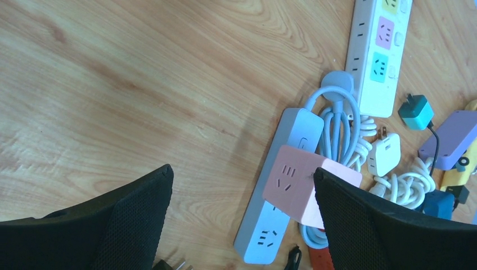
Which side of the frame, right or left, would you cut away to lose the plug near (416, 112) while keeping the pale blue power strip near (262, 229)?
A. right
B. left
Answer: A.
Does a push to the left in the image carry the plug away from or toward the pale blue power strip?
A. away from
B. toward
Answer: B.
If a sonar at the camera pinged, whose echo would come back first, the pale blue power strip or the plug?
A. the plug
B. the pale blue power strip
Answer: B.
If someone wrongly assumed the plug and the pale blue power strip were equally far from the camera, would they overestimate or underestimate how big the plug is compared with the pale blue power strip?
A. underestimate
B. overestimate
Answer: A.
